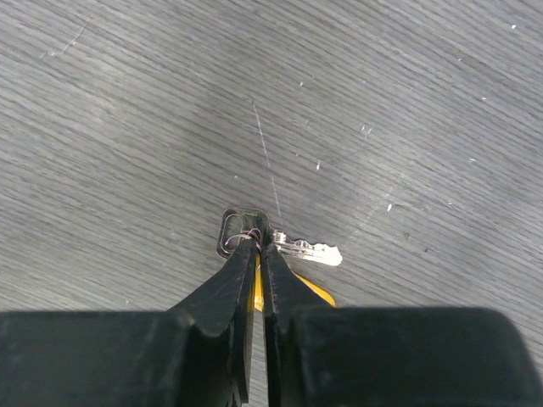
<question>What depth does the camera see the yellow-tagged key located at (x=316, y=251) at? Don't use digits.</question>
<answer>sixteen centimetres</answer>
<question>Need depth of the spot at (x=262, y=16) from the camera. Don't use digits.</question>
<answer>thirteen centimetres</answer>
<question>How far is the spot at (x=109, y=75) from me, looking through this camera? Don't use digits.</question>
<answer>fourteen centimetres</answer>
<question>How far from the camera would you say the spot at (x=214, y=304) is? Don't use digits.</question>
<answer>eight centimetres</answer>
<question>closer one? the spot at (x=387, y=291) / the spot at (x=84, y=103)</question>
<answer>the spot at (x=84, y=103)</answer>
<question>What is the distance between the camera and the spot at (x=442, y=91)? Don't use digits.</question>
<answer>fourteen centimetres</answer>
